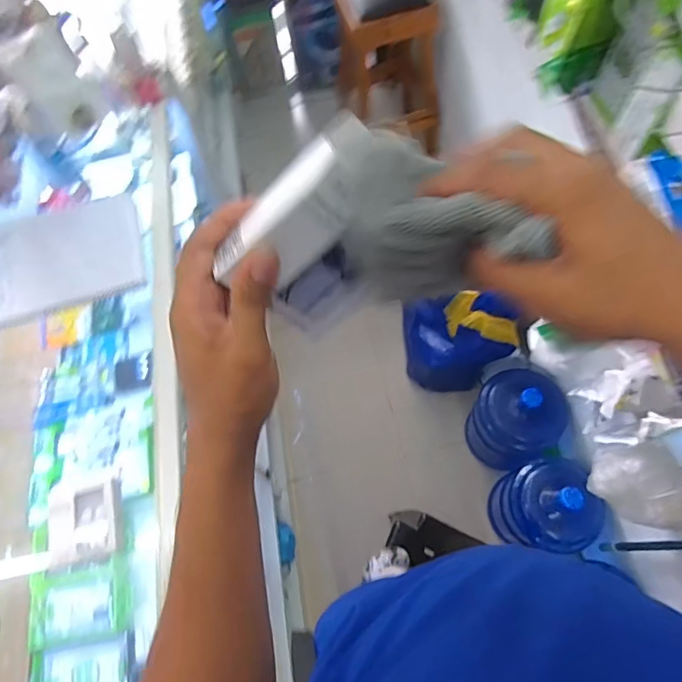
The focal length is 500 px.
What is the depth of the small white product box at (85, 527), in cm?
69.7
